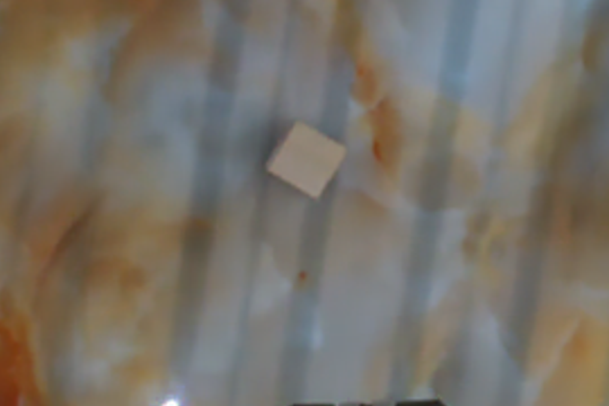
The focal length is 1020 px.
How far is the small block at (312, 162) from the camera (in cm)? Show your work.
Real size ≈ 2.0 cm
Edge pixels: (280, 145), (332, 173)
Size in pixels = √((332 - 280)² + (173 - 145)²) = 59 px
Distance from the camera = focal length · real size / size in pixels = 1020 · 2.0 / 59 = 34.6 cm
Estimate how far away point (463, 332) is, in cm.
37.1
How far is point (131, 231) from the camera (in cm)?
35.4
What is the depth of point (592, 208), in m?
0.373
